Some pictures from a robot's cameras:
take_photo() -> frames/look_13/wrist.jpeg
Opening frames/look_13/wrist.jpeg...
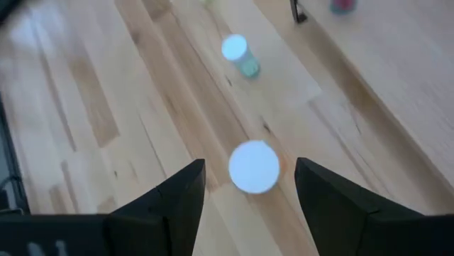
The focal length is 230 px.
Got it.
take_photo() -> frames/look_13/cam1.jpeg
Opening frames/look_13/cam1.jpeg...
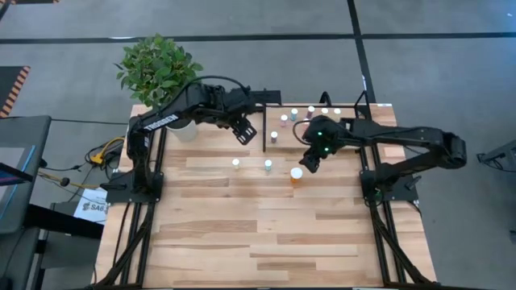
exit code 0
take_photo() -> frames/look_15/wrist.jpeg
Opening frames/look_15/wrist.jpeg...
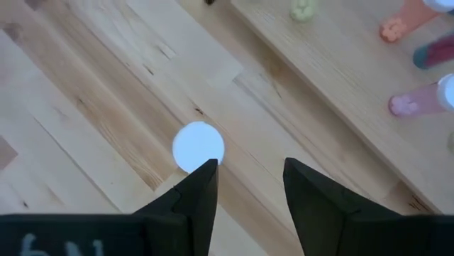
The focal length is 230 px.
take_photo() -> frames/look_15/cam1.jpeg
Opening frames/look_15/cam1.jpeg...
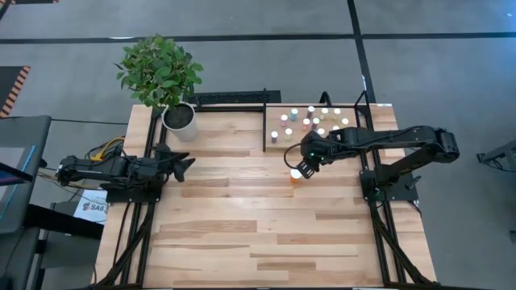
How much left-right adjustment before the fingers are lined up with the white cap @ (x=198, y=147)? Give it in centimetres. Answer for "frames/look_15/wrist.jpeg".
3.8 centimetres left
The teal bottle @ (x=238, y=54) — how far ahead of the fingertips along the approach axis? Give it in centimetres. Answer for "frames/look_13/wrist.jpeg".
About 13.7 centimetres
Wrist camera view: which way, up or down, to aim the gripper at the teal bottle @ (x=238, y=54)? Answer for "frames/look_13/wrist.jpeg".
Up
